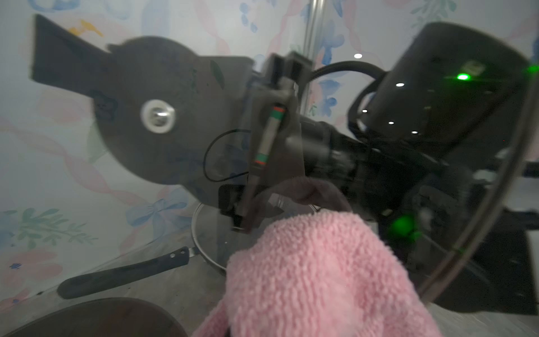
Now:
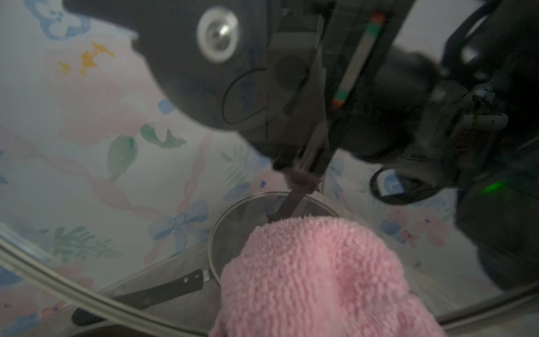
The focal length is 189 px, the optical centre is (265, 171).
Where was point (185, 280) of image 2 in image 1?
[172, 255]
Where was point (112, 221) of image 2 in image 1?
[88, 205]
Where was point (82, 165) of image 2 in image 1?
[59, 143]
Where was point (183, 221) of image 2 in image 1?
[162, 207]
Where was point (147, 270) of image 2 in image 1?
[123, 257]
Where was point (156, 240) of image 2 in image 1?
[134, 226]
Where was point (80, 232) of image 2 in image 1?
[52, 215]
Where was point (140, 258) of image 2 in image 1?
[116, 245]
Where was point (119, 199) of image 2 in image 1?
[97, 181]
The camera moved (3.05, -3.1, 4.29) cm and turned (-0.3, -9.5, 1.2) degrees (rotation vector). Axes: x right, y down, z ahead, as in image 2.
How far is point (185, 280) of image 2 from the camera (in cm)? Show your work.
In image 1: (172, 255)
Lens distortion: small, but non-square pixels can throw off triangulation
Depth by eye ≈ 33.6 cm
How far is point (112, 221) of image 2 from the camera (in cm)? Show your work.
In image 1: (88, 205)
Lens distortion: small
Corrected for the turn = (88, 205) rotated by (0.3, 9.5, -1.2) degrees = (140, 203)
Parallax in x = 140 − 112 = 28 px
Pixels from centre = 140 − 265 = -125 px
Depth = (focal length × move right − pixels from centre × move ahead) / parallax = (189 × 3.05 − (-125) × 4.29) / 28 = (576.45 − (-536.25)) / 28 = 1112.7 / 28 = 39.7 cm
